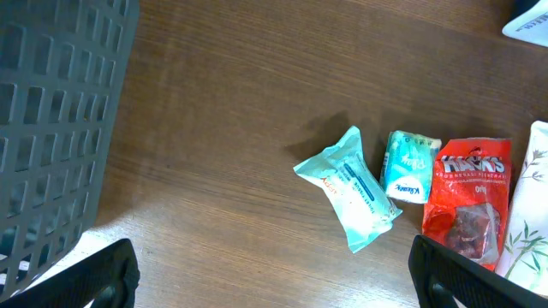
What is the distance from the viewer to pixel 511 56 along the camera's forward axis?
322 mm

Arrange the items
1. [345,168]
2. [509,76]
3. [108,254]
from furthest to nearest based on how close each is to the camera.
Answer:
[509,76] → [345,168] → [108,254]

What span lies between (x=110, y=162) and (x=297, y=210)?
245 millimetres

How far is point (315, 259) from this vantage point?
35.6 cm

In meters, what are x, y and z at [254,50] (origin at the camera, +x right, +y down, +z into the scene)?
(-0.025, -0.124, 0.332)

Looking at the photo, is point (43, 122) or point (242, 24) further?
point (242, 24)

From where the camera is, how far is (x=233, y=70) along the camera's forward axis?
0.335 metres

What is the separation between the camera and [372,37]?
12.82 inches

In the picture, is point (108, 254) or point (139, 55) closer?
point (108, 254)

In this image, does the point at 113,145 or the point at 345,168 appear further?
the point at 113,145

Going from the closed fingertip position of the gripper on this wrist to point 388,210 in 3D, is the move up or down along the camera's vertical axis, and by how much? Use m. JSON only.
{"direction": "down", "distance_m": 0.028}

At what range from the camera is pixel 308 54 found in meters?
0.330

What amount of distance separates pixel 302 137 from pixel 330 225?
0.383 feet

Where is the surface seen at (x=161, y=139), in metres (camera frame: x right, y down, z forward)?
(-0.142, -0.020, 0.346)

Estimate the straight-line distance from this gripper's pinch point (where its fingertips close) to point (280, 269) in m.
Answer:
0.288

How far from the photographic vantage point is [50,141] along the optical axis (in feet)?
0.745

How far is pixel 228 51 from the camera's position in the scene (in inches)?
13.10

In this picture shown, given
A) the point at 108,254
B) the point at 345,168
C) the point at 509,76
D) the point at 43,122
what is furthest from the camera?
the point at 509,76

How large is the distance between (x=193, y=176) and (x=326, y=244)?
0.190 m

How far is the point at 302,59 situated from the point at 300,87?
0.109 ft

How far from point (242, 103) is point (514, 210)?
1.138ft

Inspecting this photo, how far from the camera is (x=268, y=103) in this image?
33.8 cm

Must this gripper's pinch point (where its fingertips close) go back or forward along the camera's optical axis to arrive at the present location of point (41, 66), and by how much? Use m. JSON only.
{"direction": "forward", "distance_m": 0.100}

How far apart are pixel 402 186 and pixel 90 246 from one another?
1.316ft

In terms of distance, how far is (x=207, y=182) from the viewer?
0.350 meters

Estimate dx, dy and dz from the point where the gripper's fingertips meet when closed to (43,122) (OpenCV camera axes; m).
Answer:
(-0.177, -0.058, 0.116)

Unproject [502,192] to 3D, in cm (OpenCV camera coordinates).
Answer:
(26.0, 4.3, 31.5)
